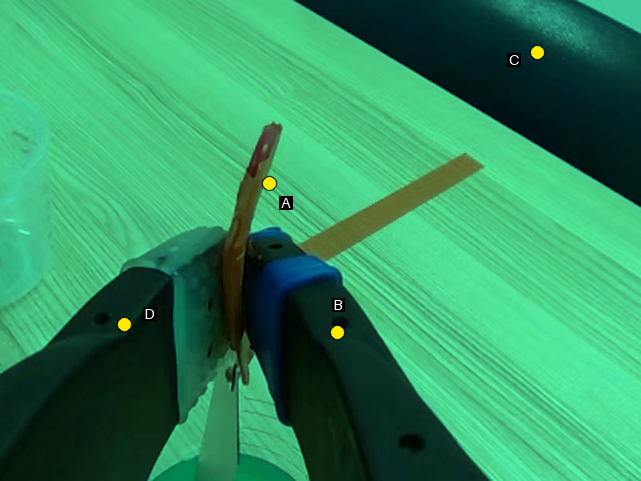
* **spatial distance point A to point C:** 0.28 meters.
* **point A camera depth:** 0.41 meters.
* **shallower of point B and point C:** Point B.
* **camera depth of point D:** 0.09 meters.
